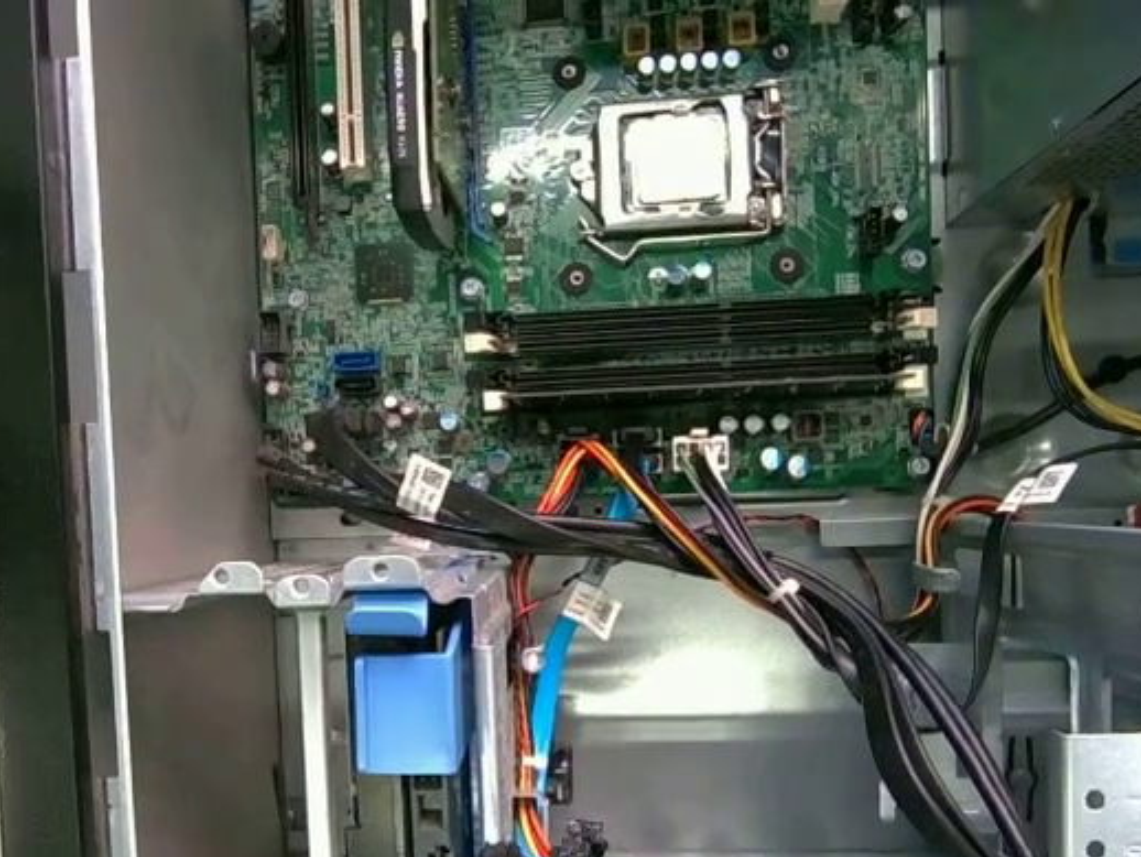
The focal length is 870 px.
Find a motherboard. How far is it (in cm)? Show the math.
Location: (624, 221)
Endpoints: (261, 251), (932, 251)
Span in pixels = 932 - 261 = 671 px
Physical span ≈ 24.3 cm
Depth = focal length · physical span / span in pixels = 870 · 24.3 / 671 = 31.5 cm
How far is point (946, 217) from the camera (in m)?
0.313
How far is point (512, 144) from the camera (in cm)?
32.0
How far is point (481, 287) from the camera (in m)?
0.321
